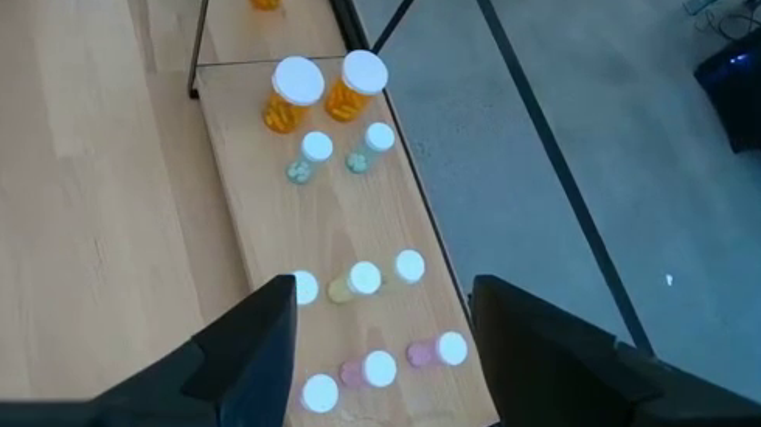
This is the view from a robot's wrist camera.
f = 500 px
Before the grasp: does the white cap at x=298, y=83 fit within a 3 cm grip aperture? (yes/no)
No
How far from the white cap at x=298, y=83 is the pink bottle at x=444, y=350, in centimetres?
Approximately 25.6 cm
